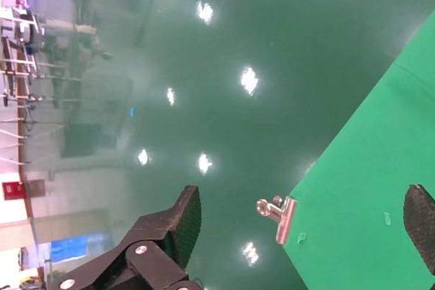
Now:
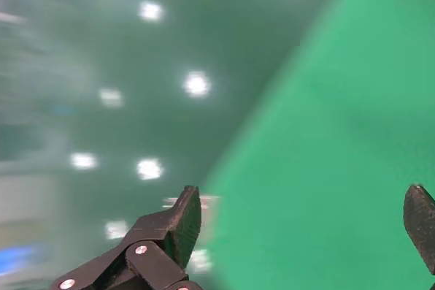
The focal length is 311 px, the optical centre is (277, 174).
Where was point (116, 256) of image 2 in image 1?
on the gripper
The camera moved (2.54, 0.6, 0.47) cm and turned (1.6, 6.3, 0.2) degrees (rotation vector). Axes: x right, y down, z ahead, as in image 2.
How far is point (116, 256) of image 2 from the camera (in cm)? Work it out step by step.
Match in image 1: it moves with the camera, so can't triangulate
Estimated depth: about 10.4 cm
